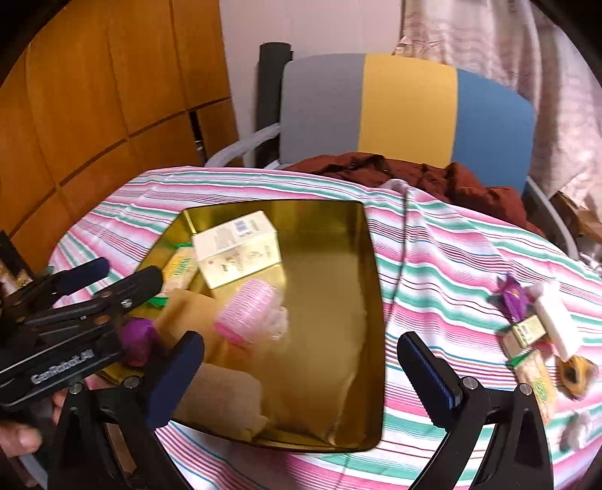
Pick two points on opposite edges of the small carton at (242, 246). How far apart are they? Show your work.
True size: about 9.6 cm
Endpoints: (198, 264), (276, 233)
Size in pixels = sqrt((276 - 198)^2 + (264 - 233)^2) = 84 px
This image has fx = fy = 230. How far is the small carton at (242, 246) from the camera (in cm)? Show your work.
Depth = focal length * true size / size in pixels = 230 * 9.6 / 84 = 26.3 cm
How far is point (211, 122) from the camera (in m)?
1.094
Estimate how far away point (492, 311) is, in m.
0.216
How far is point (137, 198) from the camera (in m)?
0.536
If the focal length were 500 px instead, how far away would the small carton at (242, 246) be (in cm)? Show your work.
Depth = focal length * true size / size in pixels = 500 * 9.6 / 84 = 57.1 cm
